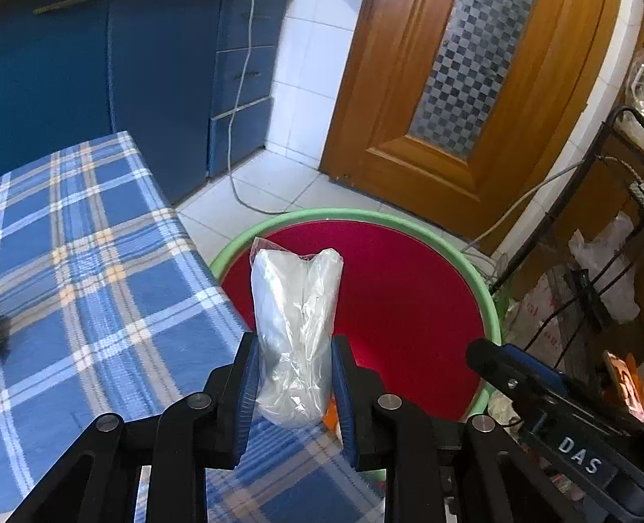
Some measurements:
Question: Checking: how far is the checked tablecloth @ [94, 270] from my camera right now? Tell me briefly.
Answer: Its depth is about 165 mm.

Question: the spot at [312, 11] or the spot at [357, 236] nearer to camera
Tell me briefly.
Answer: The closer one is the spot at [357, 236].

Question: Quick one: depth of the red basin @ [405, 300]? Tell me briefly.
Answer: 346 mm or so.

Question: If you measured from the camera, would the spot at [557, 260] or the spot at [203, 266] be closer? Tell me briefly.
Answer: That would be the spot at [203, 266].

